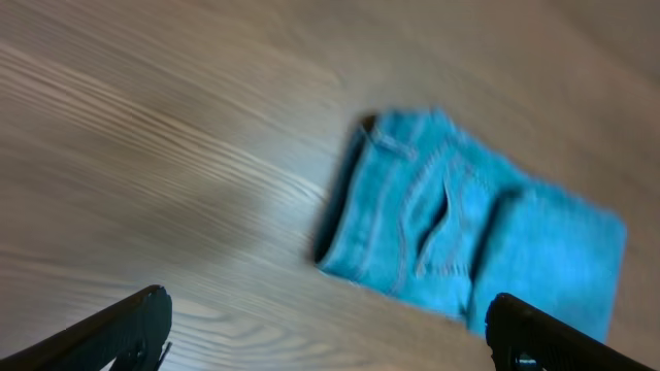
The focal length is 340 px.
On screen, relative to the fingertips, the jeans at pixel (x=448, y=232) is higher.
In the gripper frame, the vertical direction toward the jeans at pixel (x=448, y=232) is down.
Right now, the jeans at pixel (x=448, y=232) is 32.4cm from the gripper tips.
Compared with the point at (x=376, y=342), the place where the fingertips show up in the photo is higher.
